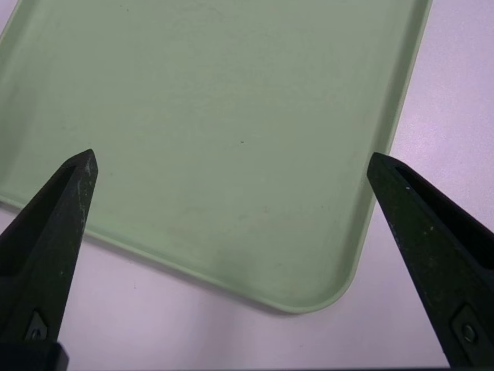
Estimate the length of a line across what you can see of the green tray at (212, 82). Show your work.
Real span ~ 27.4 cm
Edges: (0, 37), (390, 148)
Span in the image = sqrt((390 - 0)**2 + (148 - 37)**2) = 405 px
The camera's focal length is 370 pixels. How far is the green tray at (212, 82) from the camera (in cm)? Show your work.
Distance from the camera = focal length * real span / span in the image = 370 * 27.4 / 405 = 25.0 cm
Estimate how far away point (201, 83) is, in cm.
24.8
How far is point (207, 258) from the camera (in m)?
0.226
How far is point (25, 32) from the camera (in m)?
0.265
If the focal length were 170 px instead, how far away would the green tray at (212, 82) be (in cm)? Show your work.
Distance from the camera = focal length * real span / span in the image = 170 * 27.4 / 405 = 11.5 cm
